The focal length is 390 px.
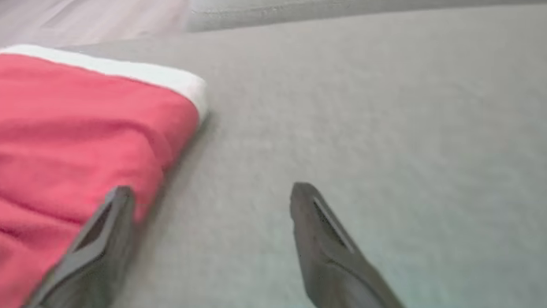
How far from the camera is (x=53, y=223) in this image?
0.429 feet

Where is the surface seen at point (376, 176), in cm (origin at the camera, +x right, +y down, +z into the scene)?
(4.3, 1.0, 17.6)

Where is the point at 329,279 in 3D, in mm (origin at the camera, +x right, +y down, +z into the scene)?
(11, 26, 82)

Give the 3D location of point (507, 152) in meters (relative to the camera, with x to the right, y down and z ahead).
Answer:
(0.098, 0.000, 0.182)

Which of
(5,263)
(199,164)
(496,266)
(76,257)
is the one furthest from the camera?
(199,164)

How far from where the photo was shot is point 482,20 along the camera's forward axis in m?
0.294

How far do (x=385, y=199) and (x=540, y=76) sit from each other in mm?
125

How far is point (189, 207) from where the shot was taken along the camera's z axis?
17.1cm

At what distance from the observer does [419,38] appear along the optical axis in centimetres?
27.6

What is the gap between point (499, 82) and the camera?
0.224 metres

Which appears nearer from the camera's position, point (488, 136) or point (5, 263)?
point (5, 263)

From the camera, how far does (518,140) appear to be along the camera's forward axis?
7.36 inches

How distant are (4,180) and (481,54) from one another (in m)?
0.261

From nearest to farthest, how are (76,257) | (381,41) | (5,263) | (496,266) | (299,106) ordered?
(76,257)
(5,263)
(496,266)
(299,106)
(381,41)

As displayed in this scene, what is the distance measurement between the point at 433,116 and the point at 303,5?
0.321 m

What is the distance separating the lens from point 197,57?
0.963ft

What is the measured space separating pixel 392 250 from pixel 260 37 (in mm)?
215

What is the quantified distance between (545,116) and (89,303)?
20.9 centimetres

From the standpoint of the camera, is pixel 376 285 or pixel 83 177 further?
pixel 83 177

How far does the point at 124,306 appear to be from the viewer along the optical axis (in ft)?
0.453

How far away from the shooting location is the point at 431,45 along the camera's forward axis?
0.871 feet

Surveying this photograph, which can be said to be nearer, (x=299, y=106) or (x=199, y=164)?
(x=199, y=164)
